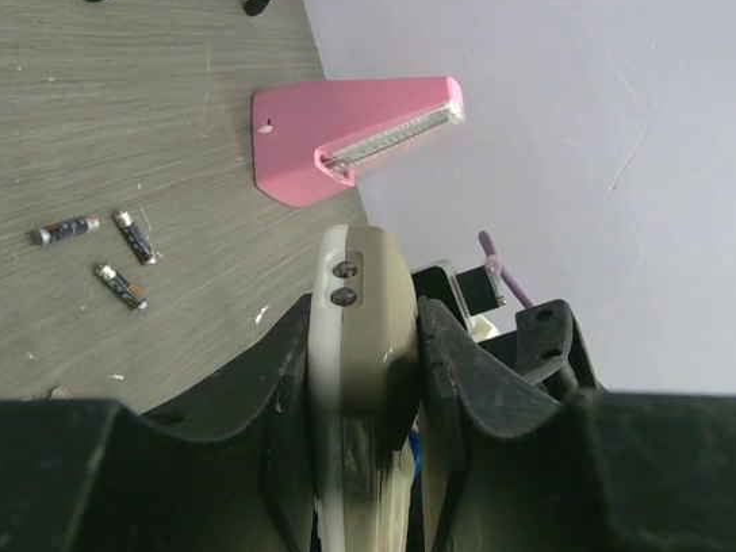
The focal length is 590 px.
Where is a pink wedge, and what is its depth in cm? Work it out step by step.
Position in the image: (344, 131)
Opposite edges: (252, 145), (428, 139)
Span in pixels = sqrt((428 - 252)**2 + (145 - 139)**2) = 176 px
Physical span ~ 17.0 cm
Depth = focal length * physical span / span in pixels = 590 * 17.0 / 176 = 57.0 cm
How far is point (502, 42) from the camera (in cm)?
69.3
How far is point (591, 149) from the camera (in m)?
0.695
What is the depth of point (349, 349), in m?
0.103
